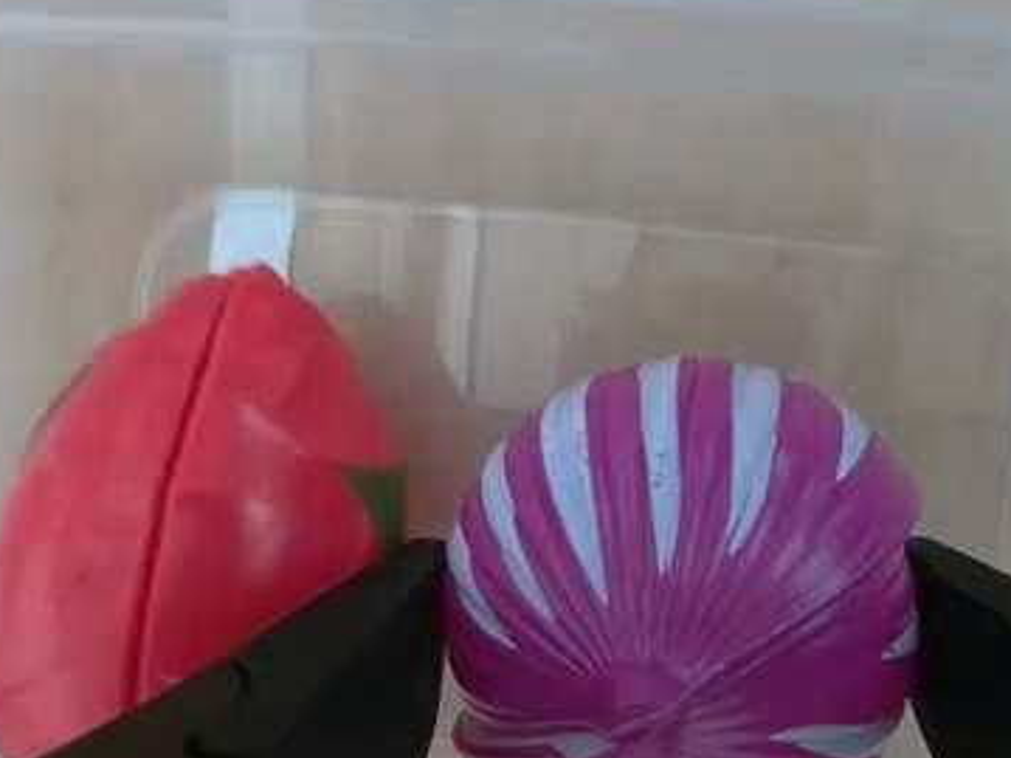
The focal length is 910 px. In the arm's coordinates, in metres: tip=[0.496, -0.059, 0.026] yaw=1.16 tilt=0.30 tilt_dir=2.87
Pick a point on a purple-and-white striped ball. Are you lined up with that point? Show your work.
Purple-and-white striped ball: at (680, 590)
Spot straight below the gripper: (680, 588)
Gap right in the image ≈ -0.001 m
Gap up in the image ≈ 0.005 m
Image right, in the arm's axes = (cos(yaw), sin(yaw)) = (cos(1.16), sin(1.16)) = (0.399, 0.917)
Image up, in the arm's axes = (-sin(yaw), cos(yaw)) = (-0.917, 0.399)
Move = gap right · image right + gap up · image up = -0.001 · (0.399, 0.917) + 0.005 · (-0.917, 0.399) = (-0.005, 0.001) m
Target = tip + move = (0.496, -0.059) + (-0.005, 0.001) = (0.491, -0.058) m
Length of the move = √((-0.005)² + 0.001²) = 0.005 m
Lined up (within 0.02 m)? 0.005 < 0.02, so yes
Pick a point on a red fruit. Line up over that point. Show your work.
Red fruit: at (209, 488)
Spot straight below the gripper: (680, 588)
Gap right in the image ≈ -0.051 m
Gap up in the image ≈ 0.014 m
Image right, in the arm's axes = (cos(yaw), sin(yaw)) = (cos(1.16), sin(1.16)) = (0.399, 0.917)
Image up, in the arm's axes = (-sin(yaw), cos(yaw)) = (-0.917, 0.399)
Move = gap right · image right + gap up · image up = -0.051 · (0.399, 0.917) + 0.014 · (-0.917, 0.399) = (-0.033, -0.041) m
Target = tip + move = (0.496, -0.059) + (-0.033, -0.041) = (0.463, -0.100) m
Length of the move = √((-0.033)² + (-0.041)²) = 0.053 m
Lined up before the move (within 0.02 m)? 0.053 ≥ 0.02, so no
